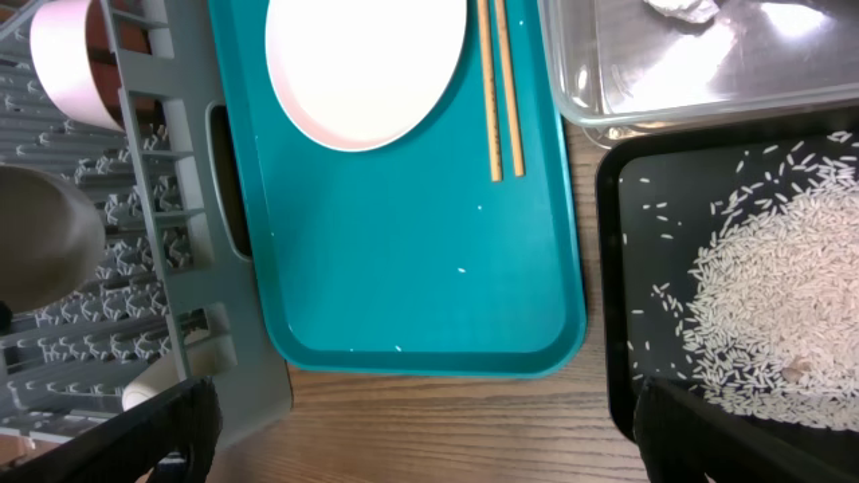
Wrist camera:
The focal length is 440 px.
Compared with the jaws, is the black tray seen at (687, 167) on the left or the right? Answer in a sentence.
Relative to the end effector, the black tray falls on the right.
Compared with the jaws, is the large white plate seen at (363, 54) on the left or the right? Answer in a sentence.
Relative to the end effector, the large white plate falls on the left.
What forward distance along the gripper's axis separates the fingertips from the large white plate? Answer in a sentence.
Along the tool axis, the large white plate sits beyond the tool tip by 0.313m.
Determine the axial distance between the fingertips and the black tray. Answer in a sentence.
Counting only the direction the gripper points, the black tray is ahead of the jaw tips by 0.188m.
